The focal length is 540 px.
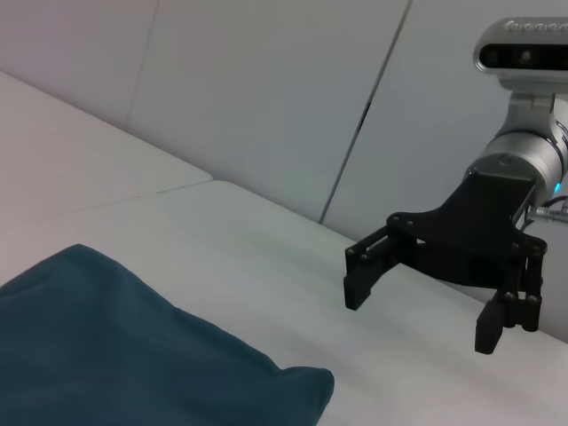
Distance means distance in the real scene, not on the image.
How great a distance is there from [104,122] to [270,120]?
1.033ft

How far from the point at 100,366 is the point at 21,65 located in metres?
0.822

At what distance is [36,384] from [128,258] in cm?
20.2

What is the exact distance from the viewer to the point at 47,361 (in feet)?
1.171

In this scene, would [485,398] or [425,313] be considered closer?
[485,398]

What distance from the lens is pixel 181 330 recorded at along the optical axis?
0.440 m

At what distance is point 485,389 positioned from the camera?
1.772 ft

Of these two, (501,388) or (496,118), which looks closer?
(501,388)

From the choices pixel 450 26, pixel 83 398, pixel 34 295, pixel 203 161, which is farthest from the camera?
pixel 203 161

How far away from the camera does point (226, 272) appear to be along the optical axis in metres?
0.578

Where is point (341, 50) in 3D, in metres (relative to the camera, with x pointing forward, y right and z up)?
(0.812, 0.094, 0.249)

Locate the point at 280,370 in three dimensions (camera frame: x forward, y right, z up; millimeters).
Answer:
(435, 1, -123)

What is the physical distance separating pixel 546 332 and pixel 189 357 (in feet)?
1.868

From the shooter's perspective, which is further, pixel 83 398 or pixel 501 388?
pixel 501 388

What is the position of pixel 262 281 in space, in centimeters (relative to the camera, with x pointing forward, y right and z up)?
(58.8, -1.8, -7.1)

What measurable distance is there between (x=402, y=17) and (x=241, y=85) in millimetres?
266

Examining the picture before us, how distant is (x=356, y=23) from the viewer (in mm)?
797

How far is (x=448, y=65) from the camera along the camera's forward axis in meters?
0.765

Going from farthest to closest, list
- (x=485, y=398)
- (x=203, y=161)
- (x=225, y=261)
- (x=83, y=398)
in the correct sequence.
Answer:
(x=203, y=161), (x=225, y=261), (x=485, y=398), (x=83, y=398)

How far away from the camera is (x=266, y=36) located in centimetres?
84.7

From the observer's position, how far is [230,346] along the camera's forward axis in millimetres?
444

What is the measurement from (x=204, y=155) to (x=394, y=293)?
411mm

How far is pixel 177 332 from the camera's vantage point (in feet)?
1.434
